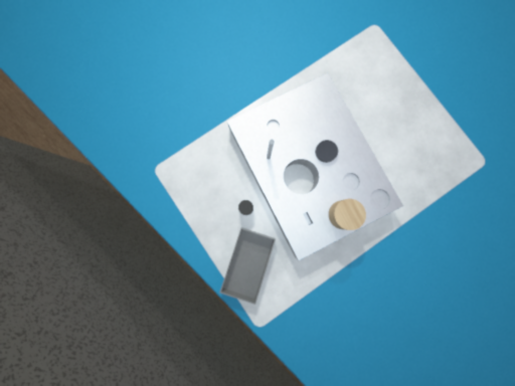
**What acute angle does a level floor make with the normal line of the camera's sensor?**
84 deg

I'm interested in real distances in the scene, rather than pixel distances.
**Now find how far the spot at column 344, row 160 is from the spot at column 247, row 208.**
6.0 inches

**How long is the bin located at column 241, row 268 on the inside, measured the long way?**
3.5 inches

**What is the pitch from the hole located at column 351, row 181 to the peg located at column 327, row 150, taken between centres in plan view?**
2.1 inches

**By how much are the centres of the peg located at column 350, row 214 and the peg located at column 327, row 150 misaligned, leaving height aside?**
3.6 inches

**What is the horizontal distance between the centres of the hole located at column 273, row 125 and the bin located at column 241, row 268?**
7.9 inches

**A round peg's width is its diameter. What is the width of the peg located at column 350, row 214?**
1.6 inches

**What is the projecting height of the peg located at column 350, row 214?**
1.1 inches

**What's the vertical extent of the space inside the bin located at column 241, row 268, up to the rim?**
0.8 inches

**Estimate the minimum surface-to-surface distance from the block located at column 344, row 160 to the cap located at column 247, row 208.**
0.8 inches

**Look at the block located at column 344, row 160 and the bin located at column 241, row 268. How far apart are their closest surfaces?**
0.5 inches

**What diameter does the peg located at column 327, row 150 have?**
1.2 inches

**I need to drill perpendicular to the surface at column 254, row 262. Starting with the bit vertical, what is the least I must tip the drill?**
0 deg

